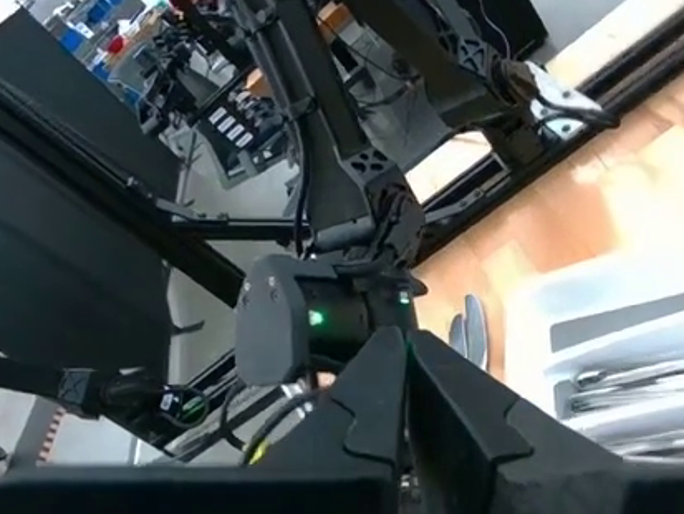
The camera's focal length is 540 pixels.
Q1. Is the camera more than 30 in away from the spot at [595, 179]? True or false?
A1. False

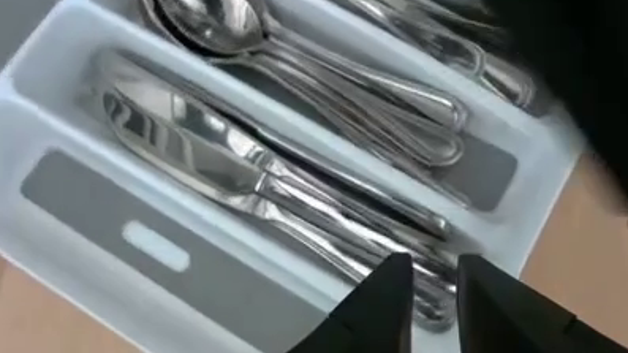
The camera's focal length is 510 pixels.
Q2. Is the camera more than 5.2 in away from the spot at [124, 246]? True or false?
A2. True

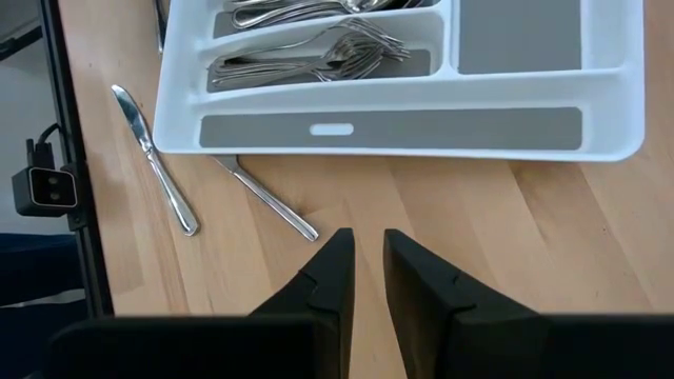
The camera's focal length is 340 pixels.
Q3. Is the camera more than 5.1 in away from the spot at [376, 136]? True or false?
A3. True

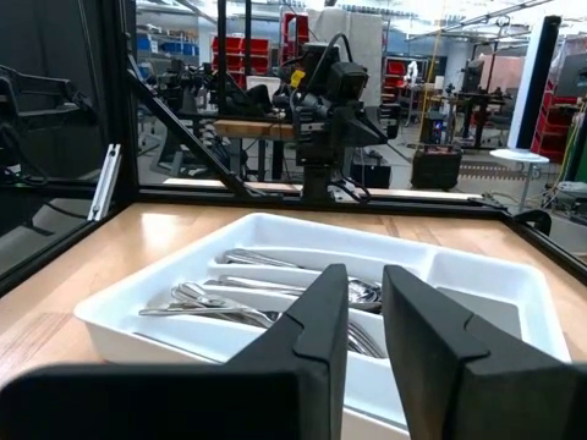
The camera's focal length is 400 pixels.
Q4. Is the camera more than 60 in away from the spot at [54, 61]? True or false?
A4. True

